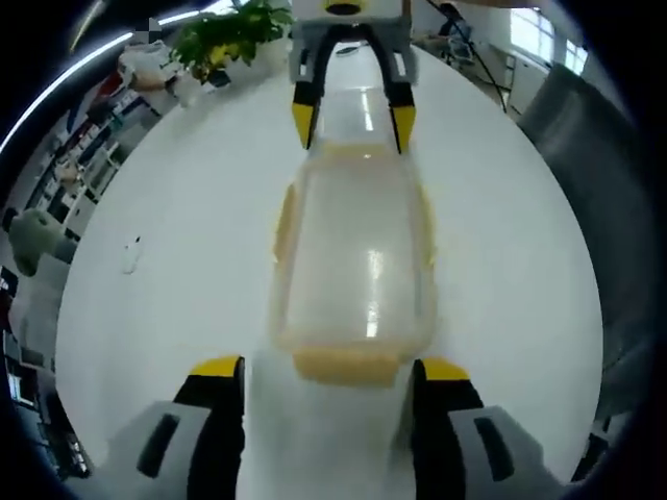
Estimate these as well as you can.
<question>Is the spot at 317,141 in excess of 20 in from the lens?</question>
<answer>no</answer>
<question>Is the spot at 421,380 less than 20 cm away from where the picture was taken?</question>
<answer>yes</answer>
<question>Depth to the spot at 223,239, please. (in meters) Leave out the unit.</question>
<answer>0.196</answer>
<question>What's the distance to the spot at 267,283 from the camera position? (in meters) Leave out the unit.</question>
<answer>0.166</answer>
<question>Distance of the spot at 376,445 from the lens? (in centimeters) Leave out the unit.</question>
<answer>10.1</answer>
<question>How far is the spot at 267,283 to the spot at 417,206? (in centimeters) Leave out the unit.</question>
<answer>13.7</answer>
